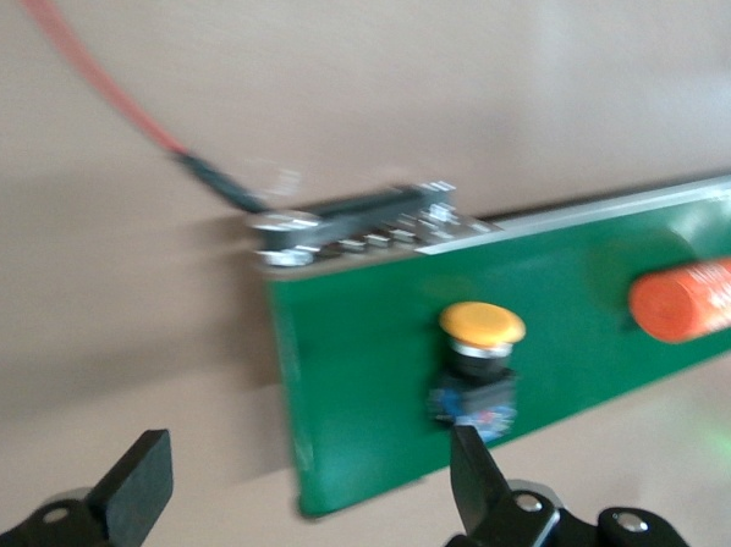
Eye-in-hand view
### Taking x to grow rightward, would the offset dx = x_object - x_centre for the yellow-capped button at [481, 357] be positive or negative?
positive

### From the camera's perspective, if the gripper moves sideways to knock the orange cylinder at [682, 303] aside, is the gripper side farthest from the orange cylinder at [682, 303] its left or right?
left

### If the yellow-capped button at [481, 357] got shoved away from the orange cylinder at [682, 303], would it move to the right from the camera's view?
no

